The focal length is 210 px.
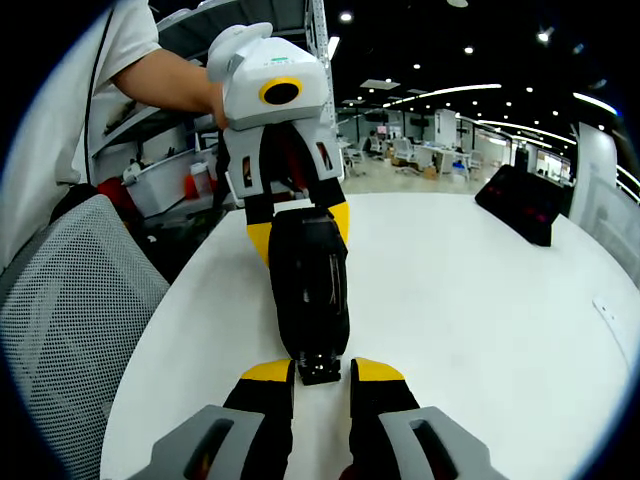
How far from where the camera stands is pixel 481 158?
3789mm

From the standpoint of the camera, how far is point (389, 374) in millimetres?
80

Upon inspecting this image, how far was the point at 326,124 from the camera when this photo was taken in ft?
0.510

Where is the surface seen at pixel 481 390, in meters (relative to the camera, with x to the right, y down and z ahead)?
(0.108, 0.094, 0.091)

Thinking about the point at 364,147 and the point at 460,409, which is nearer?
the point at 460,409

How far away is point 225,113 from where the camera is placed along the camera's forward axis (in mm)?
112

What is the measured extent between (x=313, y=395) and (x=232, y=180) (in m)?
0.168

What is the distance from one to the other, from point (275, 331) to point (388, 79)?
526.4 cm

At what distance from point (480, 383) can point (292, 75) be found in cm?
23.7

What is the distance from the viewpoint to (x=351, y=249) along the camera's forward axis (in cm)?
25.9

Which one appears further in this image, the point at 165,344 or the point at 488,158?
the point at 488,158

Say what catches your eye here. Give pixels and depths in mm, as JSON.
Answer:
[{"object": "hook", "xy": [321, 370], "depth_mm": 115}]

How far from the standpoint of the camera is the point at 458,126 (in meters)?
4.009

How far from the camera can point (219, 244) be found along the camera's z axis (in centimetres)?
30.4

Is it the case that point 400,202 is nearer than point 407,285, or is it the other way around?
point 407,285

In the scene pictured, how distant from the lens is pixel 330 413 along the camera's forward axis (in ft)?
0.331

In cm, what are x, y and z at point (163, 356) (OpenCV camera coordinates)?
(-14.1, 9.0, 13.0)

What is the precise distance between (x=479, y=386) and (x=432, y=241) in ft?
0.671
